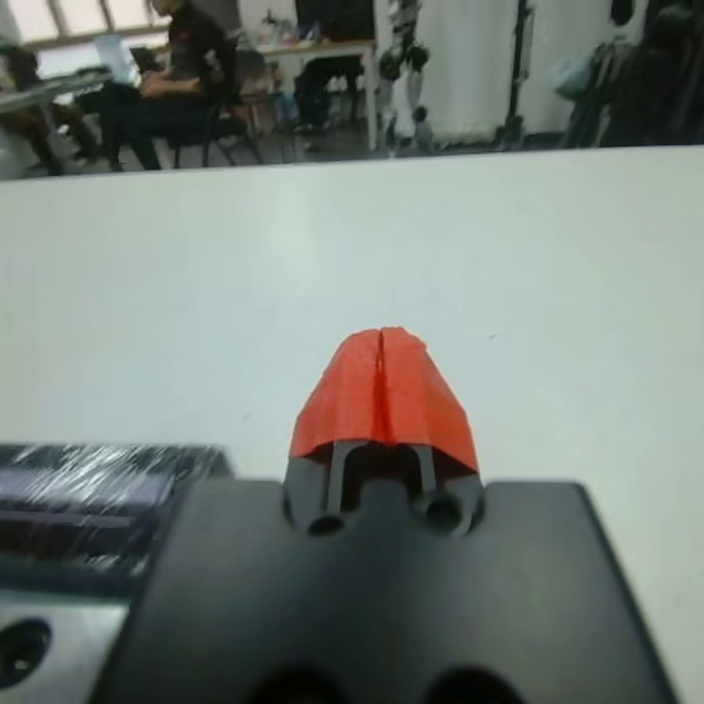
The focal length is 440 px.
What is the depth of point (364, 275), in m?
0.341
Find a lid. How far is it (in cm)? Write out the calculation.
Pixel: (77, 484)
Endpoints: (69, 445), (69, 596)
Apparent span = 596 - 445 = 151 px
True span ≈ 6.2 cm
Depth = focal length * true span / apparent span = 440 * 6.2 / 151 = 18.1 cm
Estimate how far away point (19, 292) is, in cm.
36.9
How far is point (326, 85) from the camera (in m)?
3.438
